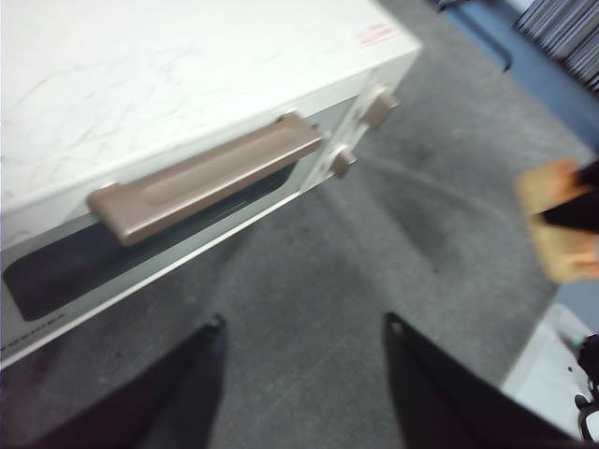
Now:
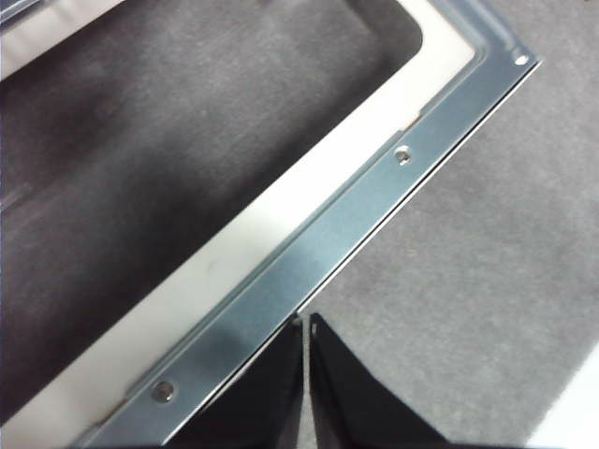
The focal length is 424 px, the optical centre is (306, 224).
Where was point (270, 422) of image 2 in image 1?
on the gripper
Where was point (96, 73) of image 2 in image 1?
[189, 298]
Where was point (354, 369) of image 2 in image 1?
on the gripper
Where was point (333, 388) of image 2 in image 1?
on the gripper
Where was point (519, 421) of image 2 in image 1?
out of view
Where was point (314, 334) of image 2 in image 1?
on the gripper
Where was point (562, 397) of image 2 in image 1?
out of view
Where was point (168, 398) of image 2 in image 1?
out of view
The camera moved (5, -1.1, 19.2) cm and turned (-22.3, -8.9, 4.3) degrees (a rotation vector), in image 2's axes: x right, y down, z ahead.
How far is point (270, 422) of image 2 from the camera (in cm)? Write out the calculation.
Match in image 1: it moves with the camera, so can't triangulate
Estimated depth ≈ 7.1 cm
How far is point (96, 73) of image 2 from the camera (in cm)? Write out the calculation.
Match in image 1: (189, 298)
Lens distortion: small
With the camera's turn undone = (189, 298) rotated by (22.3, 8.9, -4.3) degrees = (257, 137)
Disparity in x = 257 - 96 = 161 px
Pixels from centre = 257 - 306 = -49 px
Depth = (focal length × move right - pixels from centre × move ahead) / disparity = (424 × 5 - (-49) × 19.2) / 161 = (2120 - (-940.8)) / 161 = 3060.8 / 161 = 19.0 cm
